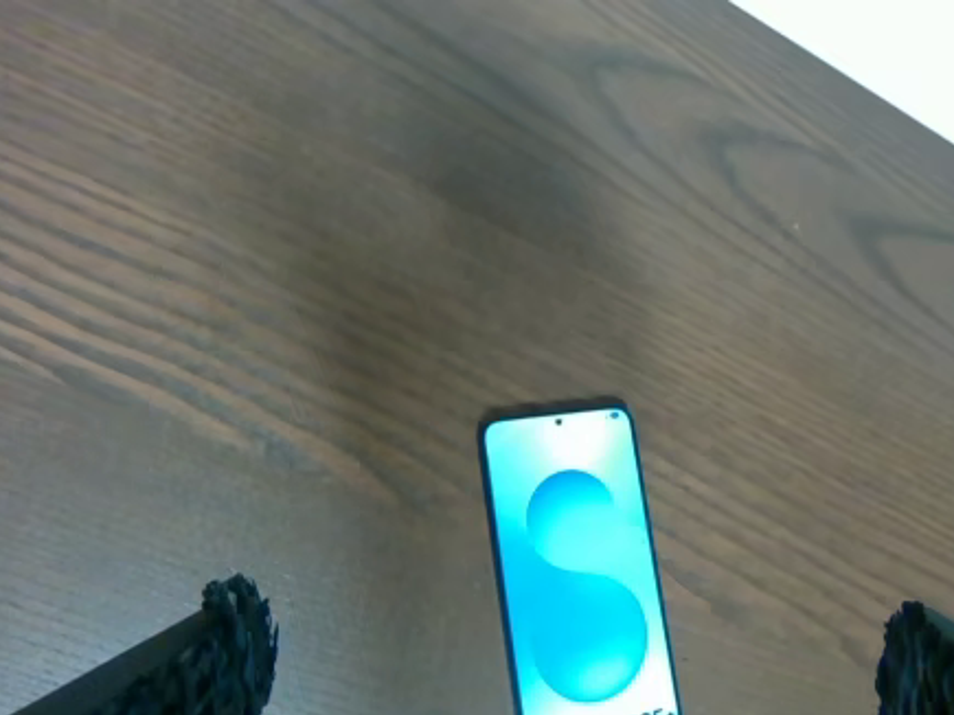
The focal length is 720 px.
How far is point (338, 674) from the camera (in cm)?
28.4
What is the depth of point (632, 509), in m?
0.334
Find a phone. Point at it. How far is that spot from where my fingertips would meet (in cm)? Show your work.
Where the fingertips would meet: pixel (568, 647), depth ~ 9.5 cm
Phone: pixel (562, 474), depth ~ 32.6 cm
Ahead = object depth - fingertip depth = 32.6 - 9.5 = 23.1 cm
Right of the fingertips ~ -0.5 cm
Down from the fingertips ~ 0.2 cm
Total distance = sqrt(ahead**2 + right**2 + down**2) = sqrt(23.1**2 + (-0.5)**2 + 0.2**2) = 23.1 cm
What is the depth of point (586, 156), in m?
0.377
